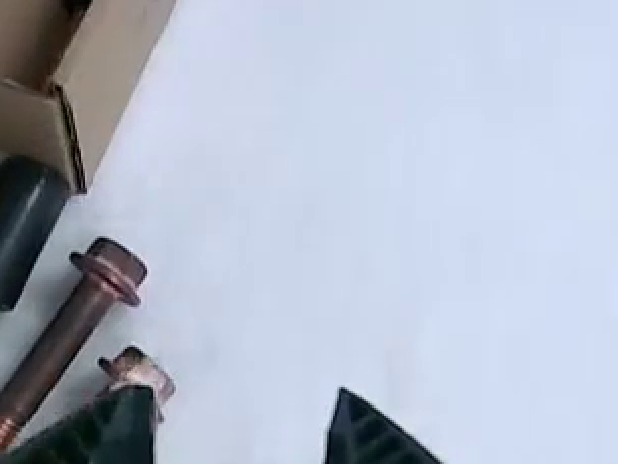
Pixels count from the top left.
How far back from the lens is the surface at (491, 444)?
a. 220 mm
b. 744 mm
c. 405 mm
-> a. 220 mm
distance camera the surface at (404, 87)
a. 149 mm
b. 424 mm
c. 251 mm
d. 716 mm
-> c. 251 mm
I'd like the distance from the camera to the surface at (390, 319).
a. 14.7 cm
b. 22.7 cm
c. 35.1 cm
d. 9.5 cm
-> b. 22.7 cm
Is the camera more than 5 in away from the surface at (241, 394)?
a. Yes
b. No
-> a. Yes
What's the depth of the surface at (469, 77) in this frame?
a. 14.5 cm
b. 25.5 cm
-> b. 25.5 cm
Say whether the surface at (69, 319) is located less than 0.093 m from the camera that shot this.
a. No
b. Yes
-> a. No
